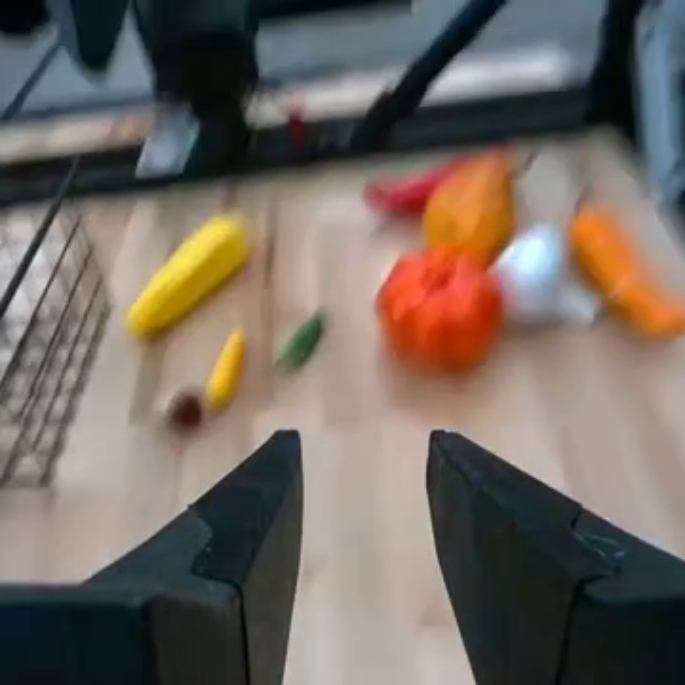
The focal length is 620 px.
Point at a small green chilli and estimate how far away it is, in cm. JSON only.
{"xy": [301, 343], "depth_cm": 42.4}
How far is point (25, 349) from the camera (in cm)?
46.0
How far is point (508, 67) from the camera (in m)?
0.666
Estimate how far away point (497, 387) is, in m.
0.390
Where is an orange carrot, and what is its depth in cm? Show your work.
Position in the image: (636, 295)
Edges: (602, 296), (641, 263)
Size in the image = √((641 - 602)² + (296 - 263)²) = 51 px
Actual size ≈ 3.3 cm
Distance from the camera = focal length · actual size / size in the image = 620 · 3.3 / 51 = 40.1 cm
